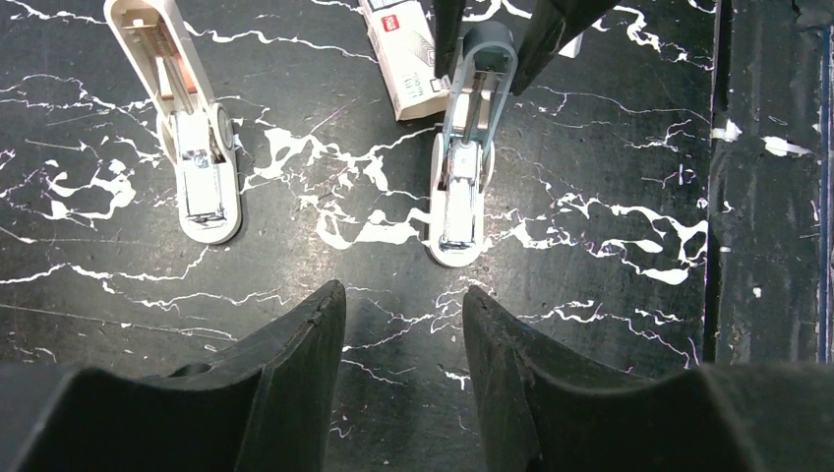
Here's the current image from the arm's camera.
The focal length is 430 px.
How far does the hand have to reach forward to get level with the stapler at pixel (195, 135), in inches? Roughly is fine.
3 inches or so.
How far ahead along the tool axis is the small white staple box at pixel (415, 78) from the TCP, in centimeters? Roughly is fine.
Looks like 12 centimeters.
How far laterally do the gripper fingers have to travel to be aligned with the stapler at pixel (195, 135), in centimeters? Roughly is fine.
Approximately 10 centimeters to the left.
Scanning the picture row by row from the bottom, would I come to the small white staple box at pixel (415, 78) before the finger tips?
No.
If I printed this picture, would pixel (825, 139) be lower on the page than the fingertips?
No.
